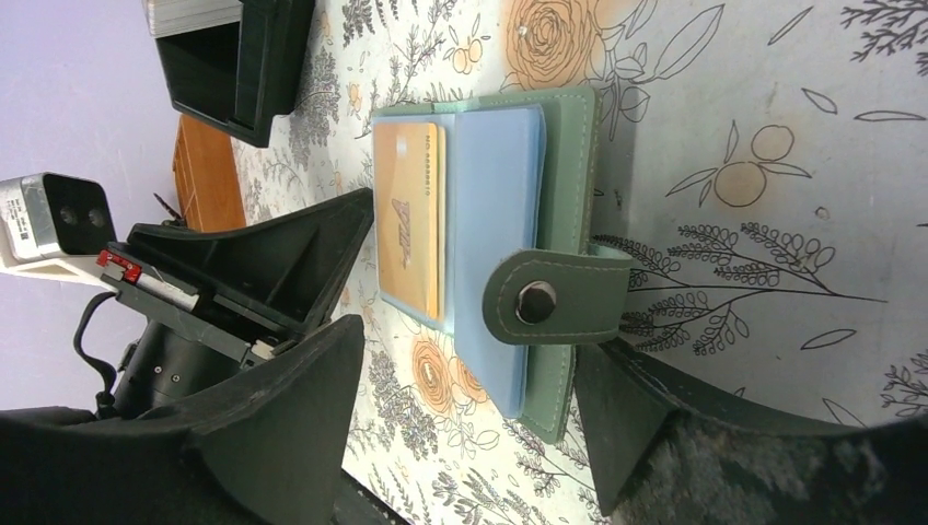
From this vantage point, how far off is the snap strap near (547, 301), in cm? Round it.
Somewhere near 10 centimetres.
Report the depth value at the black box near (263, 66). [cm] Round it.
Looks like 29 centimetres.
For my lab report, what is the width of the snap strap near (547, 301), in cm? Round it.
About 2 centimetres.
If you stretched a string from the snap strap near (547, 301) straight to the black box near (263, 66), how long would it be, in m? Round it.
I'd say 0.27 metres.
